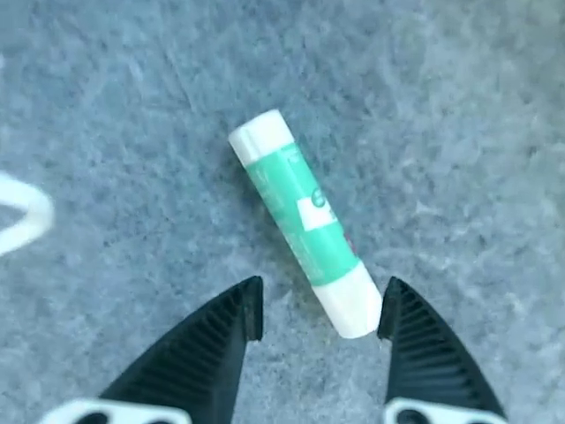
The breadth of the glue stick is about 1.8 cm.
The distance from the camera to the glue stick is 12.4 cm.
In the real world, the longest dimension of the glue stick is about 7.7 cm.
